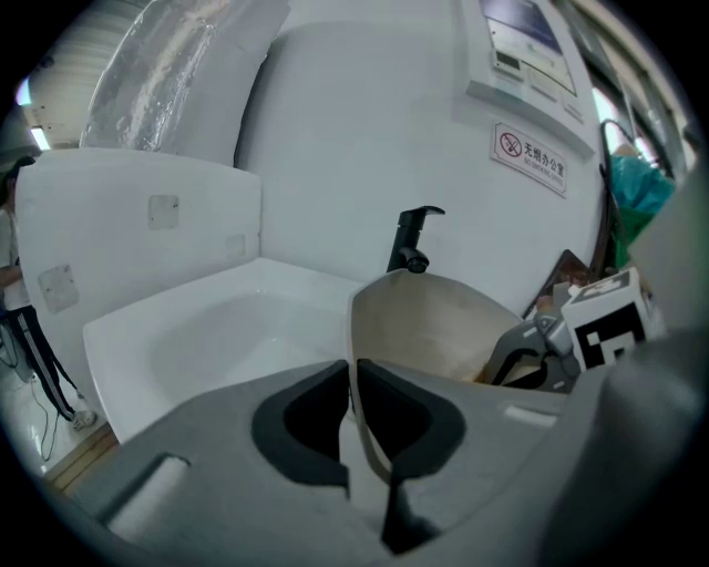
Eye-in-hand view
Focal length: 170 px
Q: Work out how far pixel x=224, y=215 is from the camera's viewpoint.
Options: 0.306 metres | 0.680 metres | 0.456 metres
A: 0.306 metres
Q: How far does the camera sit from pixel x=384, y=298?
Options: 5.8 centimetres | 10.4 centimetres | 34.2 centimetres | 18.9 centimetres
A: 18.9 centimetres
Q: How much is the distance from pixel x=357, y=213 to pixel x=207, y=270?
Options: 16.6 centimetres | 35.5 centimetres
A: 35.5 centimetres
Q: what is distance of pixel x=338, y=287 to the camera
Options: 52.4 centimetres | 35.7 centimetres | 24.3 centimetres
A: 35.7 centimetres
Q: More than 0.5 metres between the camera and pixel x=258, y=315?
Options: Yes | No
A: No
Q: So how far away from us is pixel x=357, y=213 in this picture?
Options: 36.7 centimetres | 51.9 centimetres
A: 36.7 centimetres
